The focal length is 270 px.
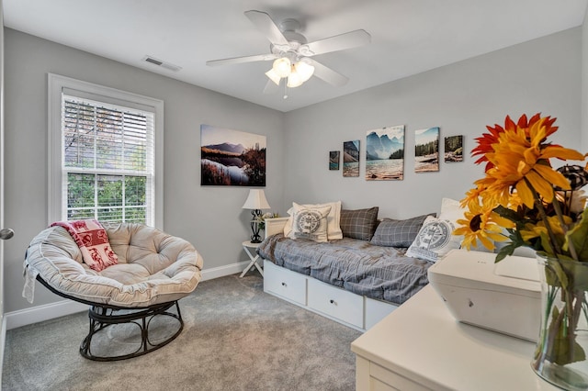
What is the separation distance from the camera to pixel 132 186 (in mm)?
2979

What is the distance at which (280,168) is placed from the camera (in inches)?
174

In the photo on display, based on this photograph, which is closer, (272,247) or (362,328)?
(362,328)

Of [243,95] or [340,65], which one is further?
[243,95]

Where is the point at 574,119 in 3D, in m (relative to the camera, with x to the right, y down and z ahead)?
(2.24, -0.60, 2.18)

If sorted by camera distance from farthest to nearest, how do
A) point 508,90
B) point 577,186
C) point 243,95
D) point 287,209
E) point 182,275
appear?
1. point 287,209
2. point 243,95
3. point 508,90
4. point 182,275
5. point 577,186

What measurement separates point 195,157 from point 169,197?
596 mm

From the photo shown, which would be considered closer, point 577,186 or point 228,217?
point 577,186

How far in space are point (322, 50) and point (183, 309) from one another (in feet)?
8.42

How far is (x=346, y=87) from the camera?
344cm

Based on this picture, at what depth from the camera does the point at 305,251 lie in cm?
271

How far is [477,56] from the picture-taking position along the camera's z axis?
2.62m

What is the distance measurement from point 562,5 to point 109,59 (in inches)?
151

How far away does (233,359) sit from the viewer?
188cm

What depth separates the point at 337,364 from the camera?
185 centimetres

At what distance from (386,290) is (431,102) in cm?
207

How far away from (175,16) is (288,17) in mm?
849

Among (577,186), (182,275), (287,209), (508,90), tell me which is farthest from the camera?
(287,209)

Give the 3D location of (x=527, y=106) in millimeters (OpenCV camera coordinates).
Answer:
(2039, -773, 2387)

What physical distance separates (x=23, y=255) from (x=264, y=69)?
279 cm

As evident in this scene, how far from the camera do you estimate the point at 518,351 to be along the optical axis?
645mm

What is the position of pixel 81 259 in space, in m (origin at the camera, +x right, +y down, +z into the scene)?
(-1.71, 0.51, 2.20)

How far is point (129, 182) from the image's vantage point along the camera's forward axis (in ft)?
9.70
